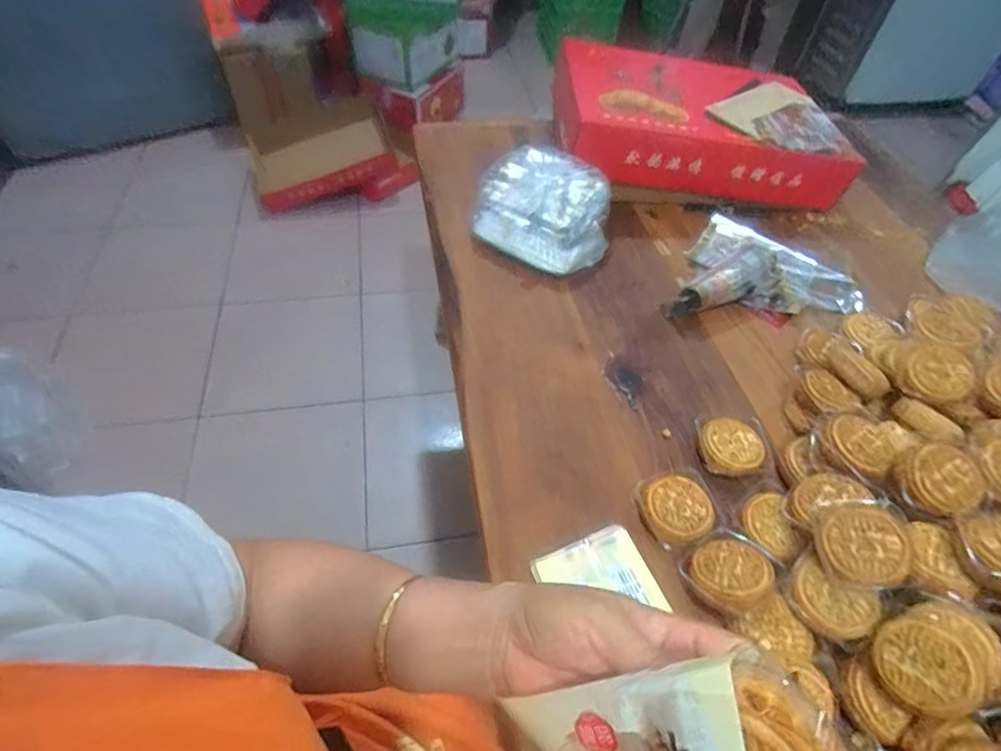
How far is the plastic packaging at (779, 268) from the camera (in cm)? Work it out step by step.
Endpoints: (688, 284), (864, 300)
Actual size ≈ 26.1 cm
Size in pixels = √((864 − 688)² + (300 − 284)²) = 177 px
Focal length ≈ 530 px
Distance = focal length × actual size ÷ size in pixels = 530 × 26.1 ÷ 177 = 78.2 cm
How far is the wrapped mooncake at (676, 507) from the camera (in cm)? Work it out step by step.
Endpoints: (657, 476), (691, 545)
Actual size ≈ 7.8 cm
Size in pixels = √((691 − 657)² + (545 − 476)²) = 77 px
Distance = focal length × actual size ÷ size in pixels = 530 × 7.8 ÷ 77 = 53.7 cm
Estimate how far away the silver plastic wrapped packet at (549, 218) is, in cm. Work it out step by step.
Endpoints: (472, 209), (610, 208)
Actual size ≈ 20.7 cm
Size in pixels = √((610 − 472)² + (209 − 208)²) = 138 px
Distance = focal length × actual size ÷ size in pixels = 530 × 20.7 ÷ 138 = 79.5 cm
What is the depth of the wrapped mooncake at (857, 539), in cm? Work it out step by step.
Endpoints: (813, 544), (913, 544)
Actual size ≈ 8.5 cm
Size in pixels = 913 − 813 = 100 px
Distance = focal length × actual size ÷ size in pixels = 530 × 8.5 ÷ 100 = 45.0 cm
